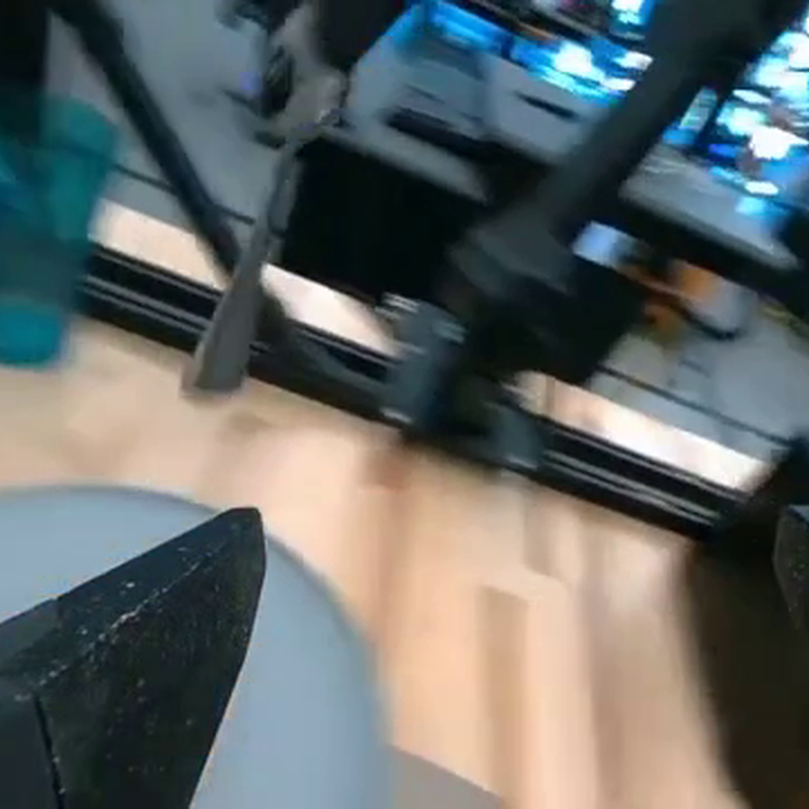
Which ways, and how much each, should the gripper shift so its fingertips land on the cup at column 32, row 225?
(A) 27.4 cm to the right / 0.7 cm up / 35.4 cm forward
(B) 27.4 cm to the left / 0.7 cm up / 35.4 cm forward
B
